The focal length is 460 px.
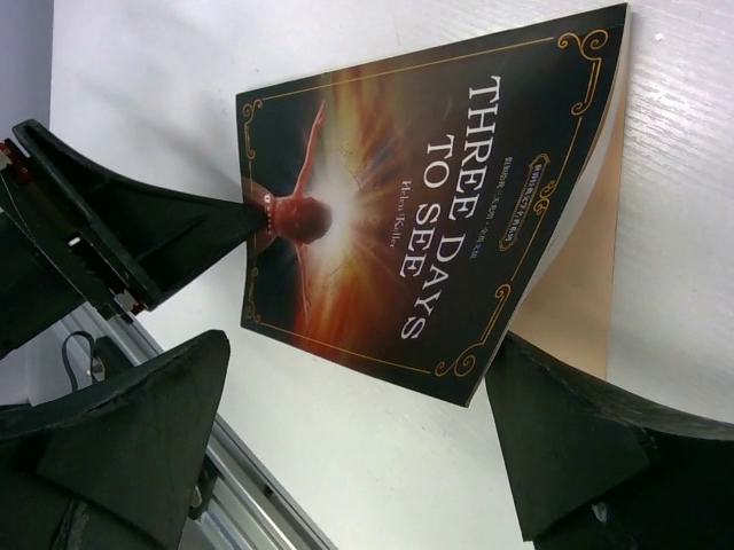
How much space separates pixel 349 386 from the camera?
265 mm

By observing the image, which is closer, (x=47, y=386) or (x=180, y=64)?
(x=180, y=64)

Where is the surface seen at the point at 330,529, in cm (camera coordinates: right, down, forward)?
(-2.5, 16.8, 29.9)

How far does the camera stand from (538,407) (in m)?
0.099

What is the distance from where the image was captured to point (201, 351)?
12.4 cm

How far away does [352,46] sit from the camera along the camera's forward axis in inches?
8.69

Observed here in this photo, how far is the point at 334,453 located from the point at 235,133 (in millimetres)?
211

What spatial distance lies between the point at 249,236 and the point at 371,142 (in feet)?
0.304

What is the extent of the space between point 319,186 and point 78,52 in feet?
1.049

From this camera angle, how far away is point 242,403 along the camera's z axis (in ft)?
1.102

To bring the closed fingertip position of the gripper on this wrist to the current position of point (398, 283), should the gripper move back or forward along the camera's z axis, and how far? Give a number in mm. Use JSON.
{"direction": "forward", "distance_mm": 69}

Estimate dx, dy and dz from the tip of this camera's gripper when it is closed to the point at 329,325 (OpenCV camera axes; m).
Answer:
(-0.017, 0.008, 0.104)

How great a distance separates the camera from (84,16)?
15.01 inches

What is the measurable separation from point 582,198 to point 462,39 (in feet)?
0.272

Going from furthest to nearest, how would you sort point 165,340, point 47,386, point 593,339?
point 47,386, point 165,340, point 593,339

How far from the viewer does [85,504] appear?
74 millimetres

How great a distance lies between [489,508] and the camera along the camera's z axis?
221 mm

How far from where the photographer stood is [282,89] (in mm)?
248

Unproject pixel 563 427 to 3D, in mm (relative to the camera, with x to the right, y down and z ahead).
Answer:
(37, 29, 86)

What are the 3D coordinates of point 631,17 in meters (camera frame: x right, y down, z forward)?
(0.089, -0.088, 0.152)

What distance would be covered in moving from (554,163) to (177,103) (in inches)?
10.50

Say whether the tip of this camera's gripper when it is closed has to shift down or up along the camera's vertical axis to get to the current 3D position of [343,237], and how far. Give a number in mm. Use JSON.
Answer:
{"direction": "up", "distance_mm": 40}

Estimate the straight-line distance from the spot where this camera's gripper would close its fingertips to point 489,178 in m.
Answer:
0.088

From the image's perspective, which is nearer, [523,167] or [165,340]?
[523,167]

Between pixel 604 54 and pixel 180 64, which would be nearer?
pixel 604 54

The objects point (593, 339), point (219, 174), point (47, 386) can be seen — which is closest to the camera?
point (593, 339)

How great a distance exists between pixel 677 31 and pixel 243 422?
1.091 ft
